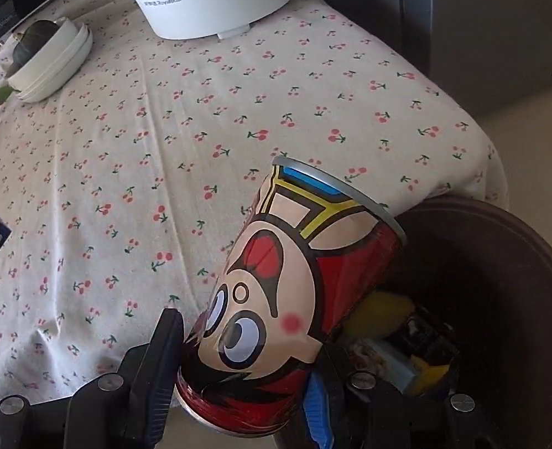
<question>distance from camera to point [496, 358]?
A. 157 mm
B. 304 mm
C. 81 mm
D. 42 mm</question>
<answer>B</answer>
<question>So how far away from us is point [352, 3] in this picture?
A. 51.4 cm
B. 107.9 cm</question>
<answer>A</answer>
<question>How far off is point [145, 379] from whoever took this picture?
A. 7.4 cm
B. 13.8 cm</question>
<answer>A</answer>
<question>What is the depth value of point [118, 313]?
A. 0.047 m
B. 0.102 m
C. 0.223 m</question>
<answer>C</answer>
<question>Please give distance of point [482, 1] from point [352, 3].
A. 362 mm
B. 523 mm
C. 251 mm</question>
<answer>C</answer>
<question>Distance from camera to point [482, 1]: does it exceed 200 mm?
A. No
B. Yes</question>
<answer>B</answer>
